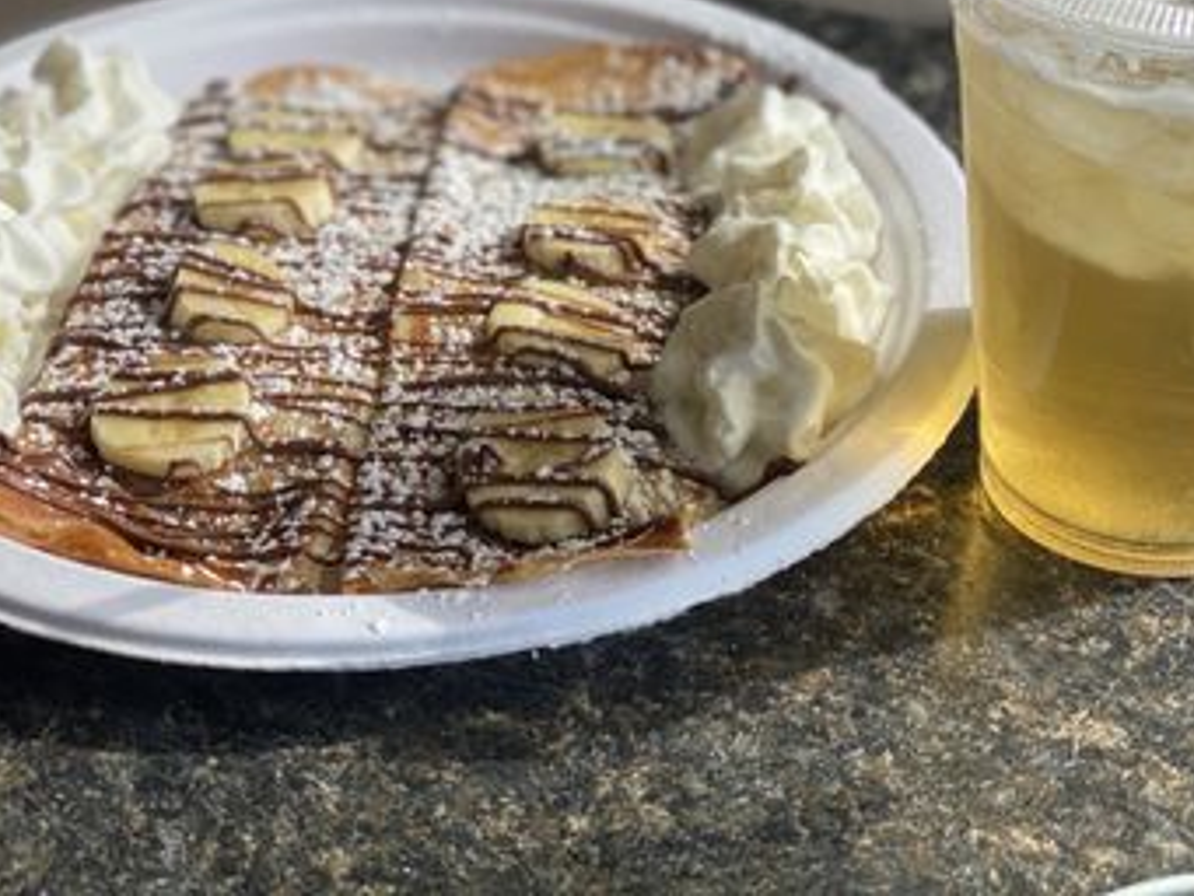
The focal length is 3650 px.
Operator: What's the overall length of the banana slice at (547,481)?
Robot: 32 millimeters.
